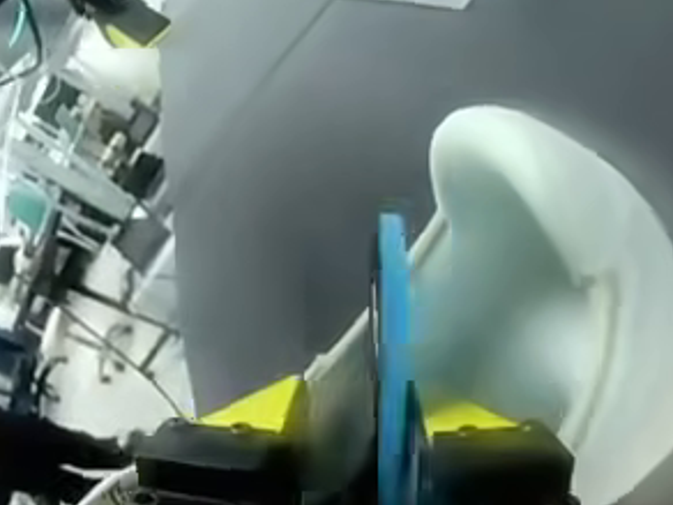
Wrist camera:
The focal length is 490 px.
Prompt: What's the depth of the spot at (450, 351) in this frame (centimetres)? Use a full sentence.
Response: The estimated depth of the spot at (450, 351) from the camera is 13.3 centimetres.

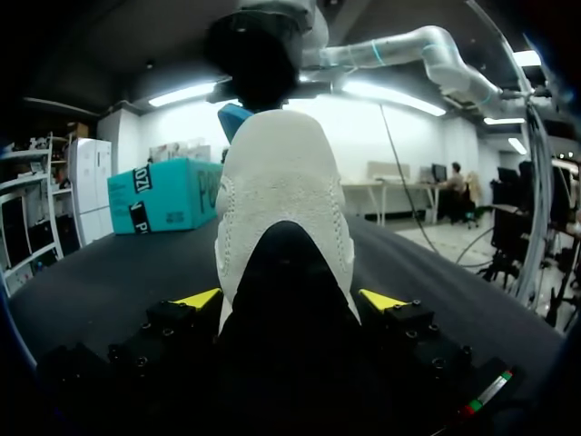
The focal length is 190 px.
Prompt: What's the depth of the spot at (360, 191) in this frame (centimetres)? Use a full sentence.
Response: The estimated depth of the spot at (360, 191) from the camera is 319.9 centimetres.

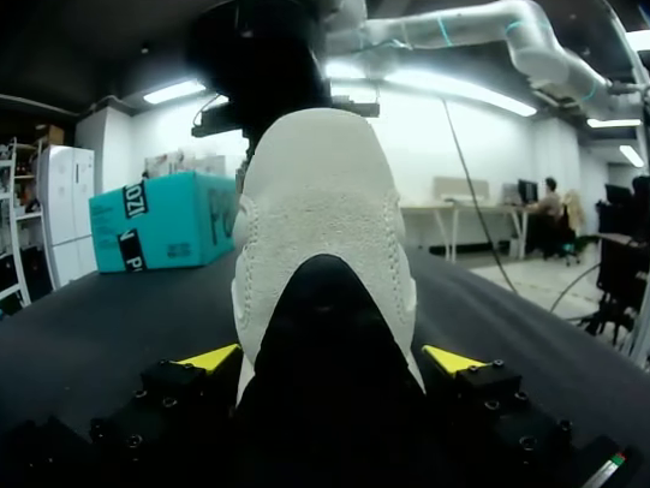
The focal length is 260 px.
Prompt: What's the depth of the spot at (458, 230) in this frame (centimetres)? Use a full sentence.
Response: The estimated depth of the spot at (458, 230) from the camera is 327.5 centimetres.

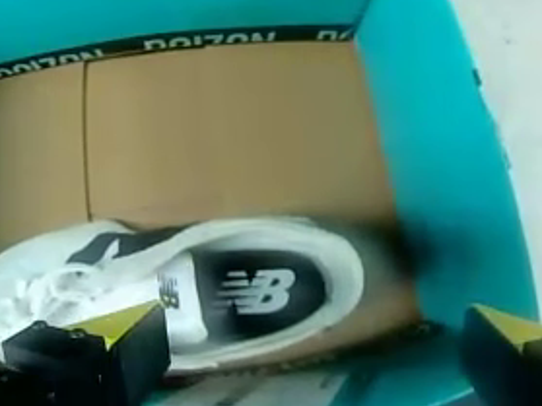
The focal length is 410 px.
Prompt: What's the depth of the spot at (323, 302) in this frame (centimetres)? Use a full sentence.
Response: The estimated depth of the spot at (323, 302) from the camera is 26.1 centimetres.

